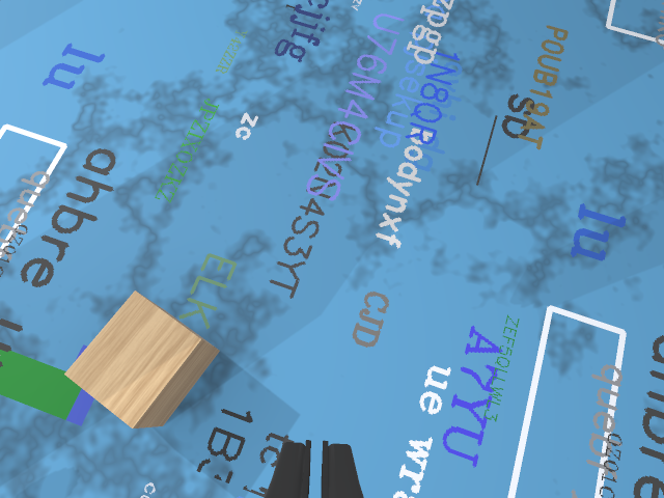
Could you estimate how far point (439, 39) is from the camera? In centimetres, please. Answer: 24.4
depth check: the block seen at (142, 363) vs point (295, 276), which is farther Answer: point (295, 276)
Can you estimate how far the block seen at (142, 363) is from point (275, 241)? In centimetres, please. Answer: 7.4
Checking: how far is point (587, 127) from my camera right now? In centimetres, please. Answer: 23.0
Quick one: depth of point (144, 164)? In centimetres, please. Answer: 21.9
